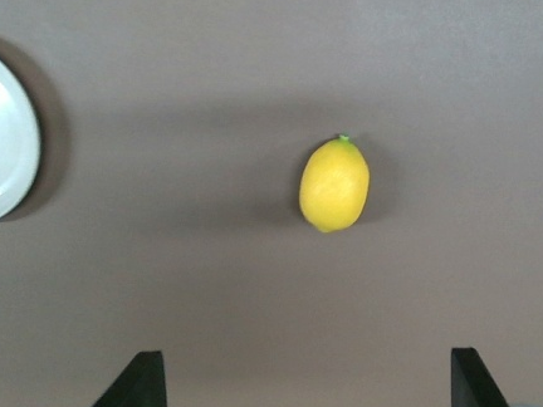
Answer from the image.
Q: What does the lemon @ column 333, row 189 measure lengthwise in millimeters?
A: close to 89 millimeters
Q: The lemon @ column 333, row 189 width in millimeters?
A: Close to 59 millimeters.
